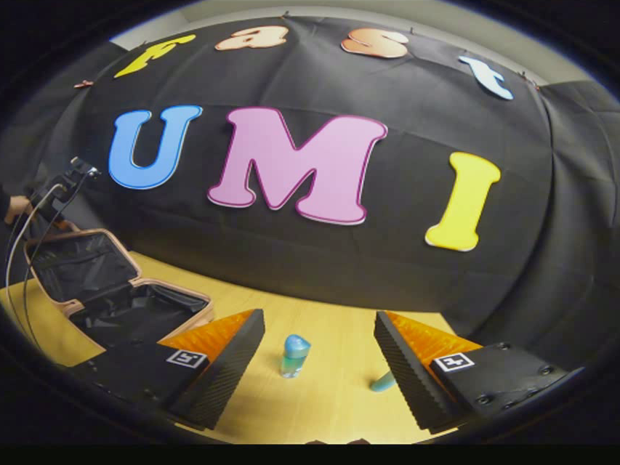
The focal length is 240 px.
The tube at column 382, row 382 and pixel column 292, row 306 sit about 0.35 metres from each other.
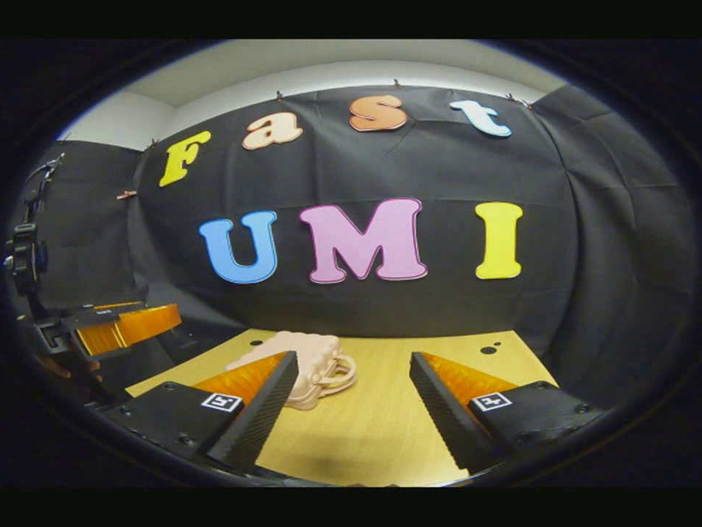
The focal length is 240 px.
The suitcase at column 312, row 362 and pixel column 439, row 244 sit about 0.53 metres from each other.
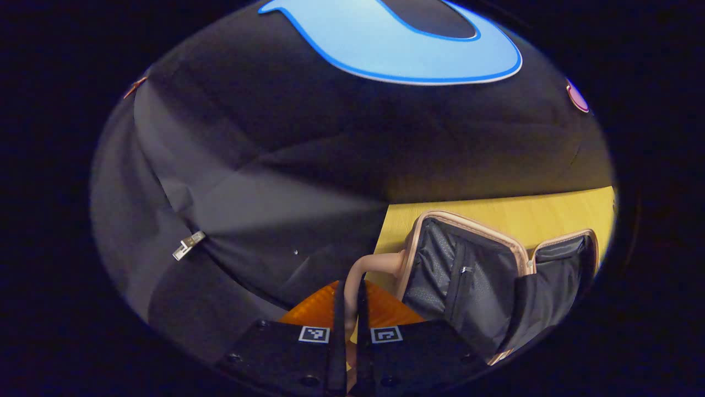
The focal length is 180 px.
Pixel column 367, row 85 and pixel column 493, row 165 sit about 0.29 metres from each other.
